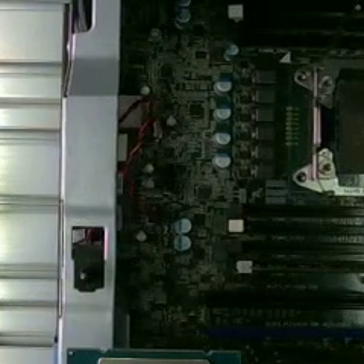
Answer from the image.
The case wall at (88, 223) and point (275, 146): which one is nearer to the camera?
A: point (275, 146)
B: the case wall at (88, 223)
B
How much distance separates the camera from the motherboard at (199, 148)?
A: 23 centimetres
B: 34 centimetres
B
Next: point (349, 350) or point (273, 40), which is closer to the camera?
A: point (273, 40)
B: point (349, 350)
B
If you stretched a string from the motherboard at (199, 148) straight to the case wall at (88, 223), how long would it be?
A: 17 centimetres
B: 30 centimetres
C: 102 centimetres
D: 56 centimetres
A
